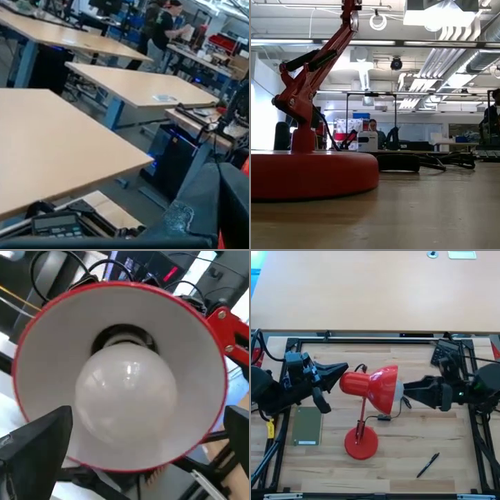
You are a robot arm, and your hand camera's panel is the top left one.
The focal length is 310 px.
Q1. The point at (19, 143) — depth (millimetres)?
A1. around 1190 mm

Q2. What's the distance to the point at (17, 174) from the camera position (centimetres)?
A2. around 101.8 cm

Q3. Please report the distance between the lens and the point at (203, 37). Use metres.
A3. around 4.957 m

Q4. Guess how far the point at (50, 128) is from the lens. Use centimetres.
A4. around 139.1 cm

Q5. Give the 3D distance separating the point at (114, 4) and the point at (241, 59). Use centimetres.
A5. around 209.2 cm

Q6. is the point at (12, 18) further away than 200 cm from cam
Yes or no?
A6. yes

